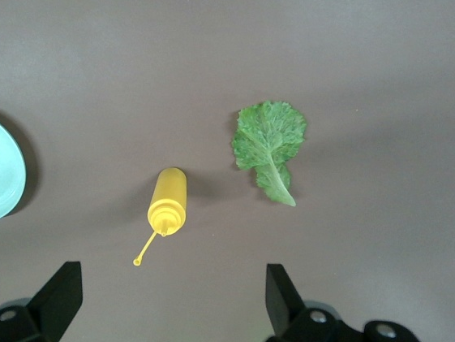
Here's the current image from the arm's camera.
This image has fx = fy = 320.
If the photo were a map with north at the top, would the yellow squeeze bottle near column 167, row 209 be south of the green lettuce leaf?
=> yes
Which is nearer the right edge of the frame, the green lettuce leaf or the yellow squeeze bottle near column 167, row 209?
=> the green lettuce leaf
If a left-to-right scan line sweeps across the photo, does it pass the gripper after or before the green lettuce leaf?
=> before
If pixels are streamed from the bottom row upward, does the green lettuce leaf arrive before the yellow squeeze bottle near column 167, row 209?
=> no
